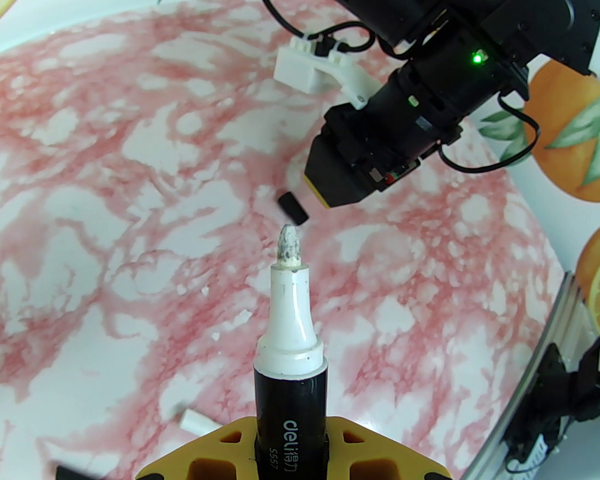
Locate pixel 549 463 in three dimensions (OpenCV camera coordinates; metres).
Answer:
(0.379, 0.330, 0.365)

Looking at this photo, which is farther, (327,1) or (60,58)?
(327,1)

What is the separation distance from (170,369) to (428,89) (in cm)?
26.4

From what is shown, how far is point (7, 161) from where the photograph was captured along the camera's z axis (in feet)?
0.807

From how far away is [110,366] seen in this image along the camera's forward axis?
0.230m

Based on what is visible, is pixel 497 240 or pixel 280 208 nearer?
pixel 280 208

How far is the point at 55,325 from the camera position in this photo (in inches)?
8.75

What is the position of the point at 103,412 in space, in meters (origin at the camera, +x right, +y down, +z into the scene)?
(-0.141, 0.123, 0.213)

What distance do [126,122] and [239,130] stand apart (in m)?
0.116

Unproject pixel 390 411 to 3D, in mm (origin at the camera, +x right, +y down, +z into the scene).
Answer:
(85, 157, 306)

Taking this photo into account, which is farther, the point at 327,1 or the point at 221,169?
the point at 327,1

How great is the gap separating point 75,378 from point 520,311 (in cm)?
52.8

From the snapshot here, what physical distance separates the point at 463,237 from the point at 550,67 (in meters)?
0.363

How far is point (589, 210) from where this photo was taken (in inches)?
19.98

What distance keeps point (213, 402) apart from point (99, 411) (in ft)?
0.291

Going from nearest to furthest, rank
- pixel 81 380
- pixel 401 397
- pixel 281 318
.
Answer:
pixel 281 318 → pixel 81 380 → pixel 401 397

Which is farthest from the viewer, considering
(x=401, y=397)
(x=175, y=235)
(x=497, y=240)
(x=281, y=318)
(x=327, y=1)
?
(x=327, y=1)

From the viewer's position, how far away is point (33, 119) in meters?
0.271

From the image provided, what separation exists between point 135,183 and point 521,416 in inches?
20.33

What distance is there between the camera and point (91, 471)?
0.189 metres

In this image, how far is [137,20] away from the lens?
1.229ft

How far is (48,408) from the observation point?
0.639 ft

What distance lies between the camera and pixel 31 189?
249 mm
